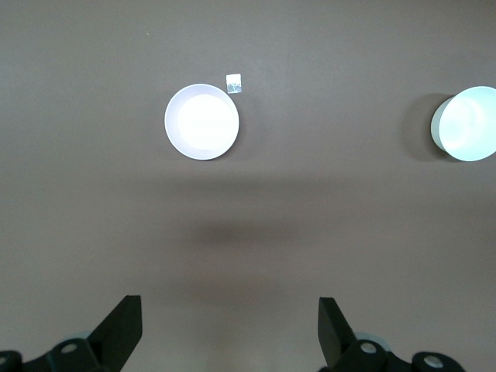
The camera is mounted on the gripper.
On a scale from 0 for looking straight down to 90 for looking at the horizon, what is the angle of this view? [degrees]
10°
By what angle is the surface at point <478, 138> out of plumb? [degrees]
70°
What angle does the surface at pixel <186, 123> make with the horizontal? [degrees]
5°
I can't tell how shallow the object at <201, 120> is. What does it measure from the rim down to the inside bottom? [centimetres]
1.8 cm
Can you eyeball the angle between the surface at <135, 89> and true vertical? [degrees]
90°
